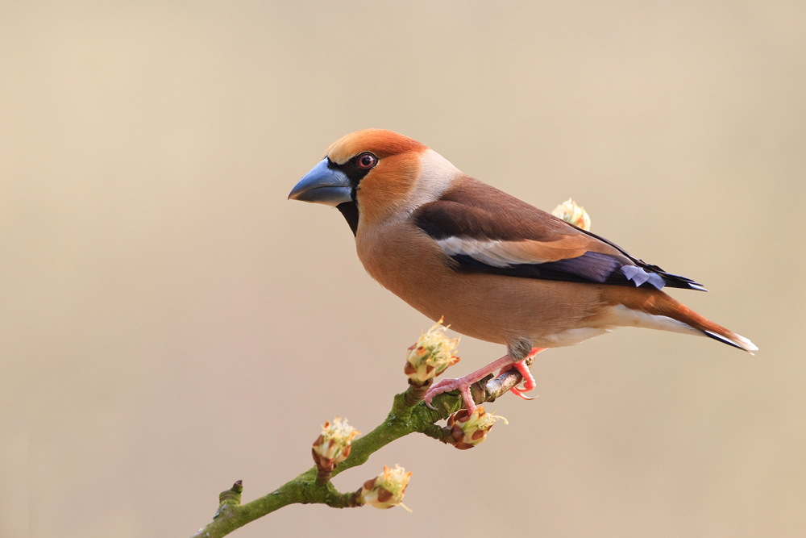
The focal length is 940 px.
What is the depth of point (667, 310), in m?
0.32
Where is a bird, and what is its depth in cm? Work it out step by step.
Position in the image: (488, 258)
Endpoints: (308, 174), (749, 352)
Span in the image = sqrt((749 - 308)**2 + (352 - 174)**2) = 476 px
Physical span ~ 16.3 cm
Depth = focal length * physical span / span in the image = 940 * 16.3 / 476 = 32.2 cm
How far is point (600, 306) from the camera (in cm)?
32.3
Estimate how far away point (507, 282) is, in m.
0.32
